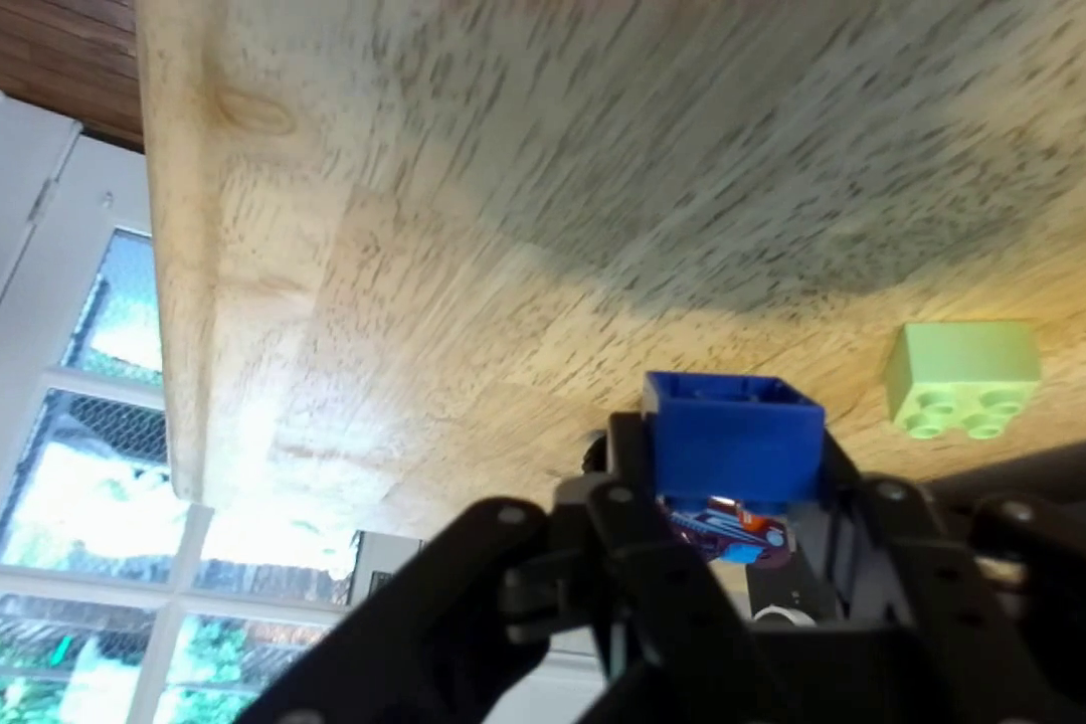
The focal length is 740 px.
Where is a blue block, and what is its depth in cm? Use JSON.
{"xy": [736, 425], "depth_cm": 13.6}
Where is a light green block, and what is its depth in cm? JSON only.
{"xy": [964, 373], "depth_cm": 19.8}
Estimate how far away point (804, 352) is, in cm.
22.7
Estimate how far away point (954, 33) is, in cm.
12.3
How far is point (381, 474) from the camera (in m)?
0.374
